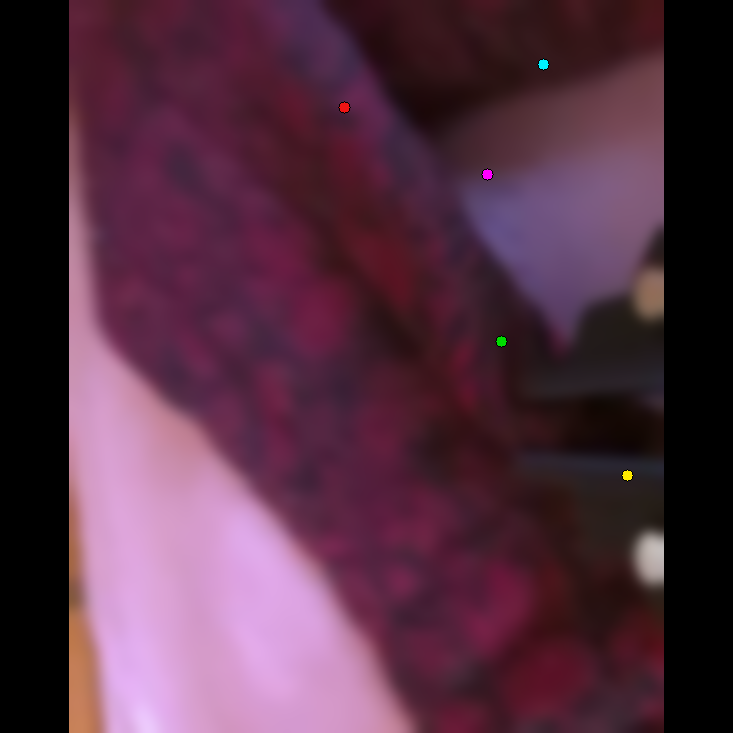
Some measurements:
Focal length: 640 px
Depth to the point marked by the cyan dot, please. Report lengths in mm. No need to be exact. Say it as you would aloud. One hundred thirty-three millimetres
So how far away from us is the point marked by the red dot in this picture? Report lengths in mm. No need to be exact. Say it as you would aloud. One hundred seventeen millimetres
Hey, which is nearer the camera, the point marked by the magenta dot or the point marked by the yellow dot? The point marked by the yellow dot
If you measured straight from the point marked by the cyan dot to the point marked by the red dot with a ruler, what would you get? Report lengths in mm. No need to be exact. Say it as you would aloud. Fifty-one millimetres
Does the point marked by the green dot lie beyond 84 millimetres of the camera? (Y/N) Y
